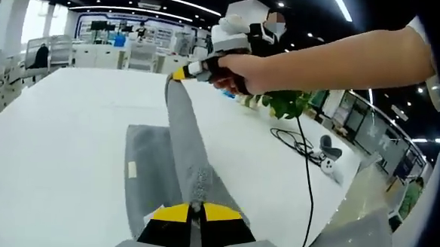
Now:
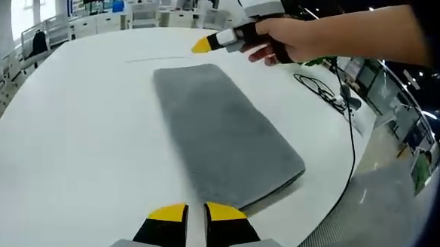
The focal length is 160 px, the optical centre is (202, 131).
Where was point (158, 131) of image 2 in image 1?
[118, 179]
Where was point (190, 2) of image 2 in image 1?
[187, 48]
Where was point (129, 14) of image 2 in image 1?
[128, 52]
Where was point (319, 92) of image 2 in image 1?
[294, 145]
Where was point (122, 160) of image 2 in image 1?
[84, 198]
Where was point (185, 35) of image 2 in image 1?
hidden
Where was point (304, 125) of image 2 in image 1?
[268, 182]
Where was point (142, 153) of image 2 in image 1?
[100, 195]
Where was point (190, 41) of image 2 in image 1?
hidden
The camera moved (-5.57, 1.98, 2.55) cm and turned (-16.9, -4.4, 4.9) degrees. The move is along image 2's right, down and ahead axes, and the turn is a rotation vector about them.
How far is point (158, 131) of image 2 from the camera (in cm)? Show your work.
Match in image 1: (118, 179)
Lens distortion: too large to triangulate
Depth ≈ 25.4 cm
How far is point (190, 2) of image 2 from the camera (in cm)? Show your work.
Match in image 1: (187, 48)
Lens distortion: too large to triangulate
Depth ≈ 257.9 cm
